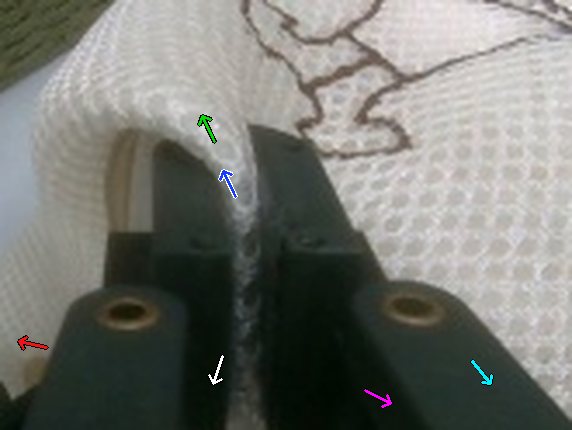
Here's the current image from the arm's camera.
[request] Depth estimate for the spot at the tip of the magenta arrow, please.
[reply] The estimated depth of the spot at the tip of the magenta arrow from the camera is 0.066m.
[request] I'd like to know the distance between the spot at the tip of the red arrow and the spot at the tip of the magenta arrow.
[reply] The distance of the spot at the tip of the red arrow from the spot at the tip of the magenta arrow is about 0.207m.
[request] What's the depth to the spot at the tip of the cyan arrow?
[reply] Seen from the camera, the spot at the tip of the cyan arrow lies at a depth of 0.066m.
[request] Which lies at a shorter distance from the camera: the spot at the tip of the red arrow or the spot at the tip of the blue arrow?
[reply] Depth-wise, of the spot at the tip of the red arrow and the spot at the tip of the blue arrow, the nearer is the spot at the tip of the blue arrow.
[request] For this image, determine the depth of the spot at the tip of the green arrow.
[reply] As far as I can tell, the spot at the tip of the green arrow is 0.096m from the camera.
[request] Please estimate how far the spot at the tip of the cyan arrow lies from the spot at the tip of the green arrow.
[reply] The vector from the spot at the tip of the cyan arrow to the spot at the tip of the green arrow has a length of 0.048m.
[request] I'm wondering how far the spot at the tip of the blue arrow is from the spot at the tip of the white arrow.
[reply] The direct distance between the spot at the tip of the white arrow and the spot at the tip of the blue arrow works out to 0.025m.
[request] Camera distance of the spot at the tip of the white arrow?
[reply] The spot at the tip of the white arrow appears at a camera distance of 0.082m.
